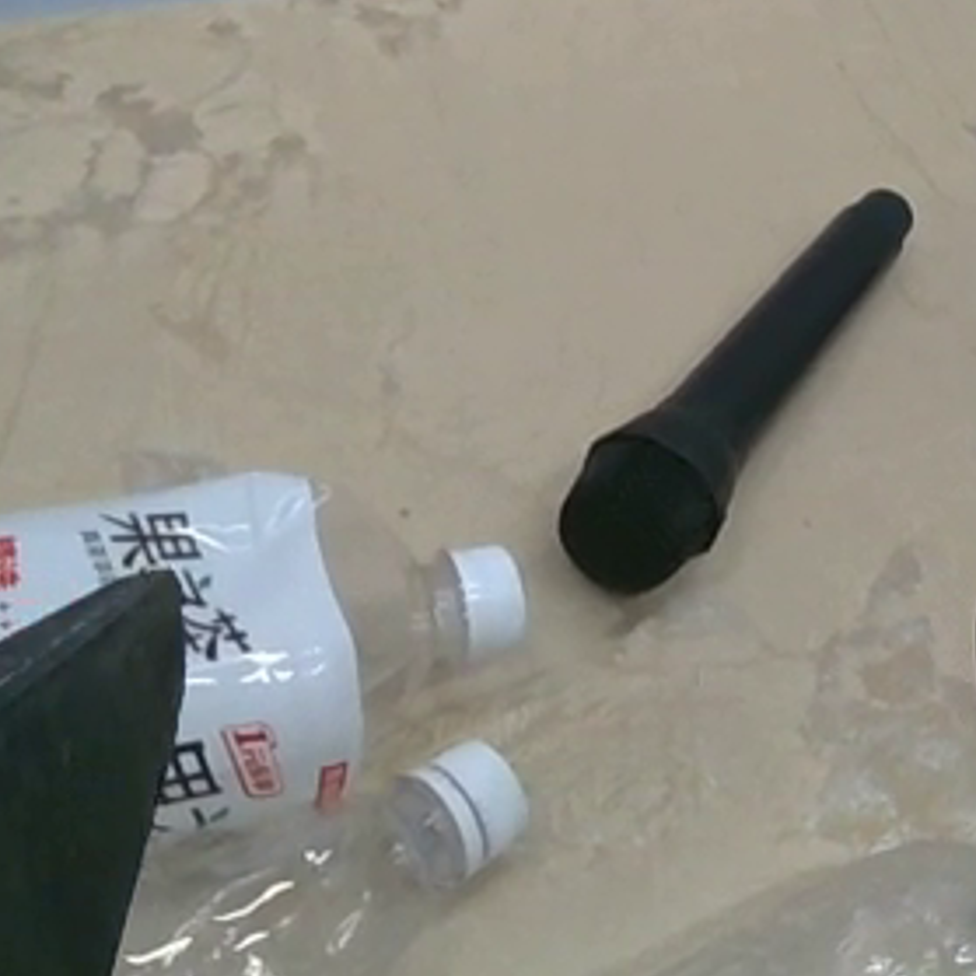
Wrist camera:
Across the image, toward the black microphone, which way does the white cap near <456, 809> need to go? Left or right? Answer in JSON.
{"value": "right"}
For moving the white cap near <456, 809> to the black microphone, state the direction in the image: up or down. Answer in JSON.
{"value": "up"}
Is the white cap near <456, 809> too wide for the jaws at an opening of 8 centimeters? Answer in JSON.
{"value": false}
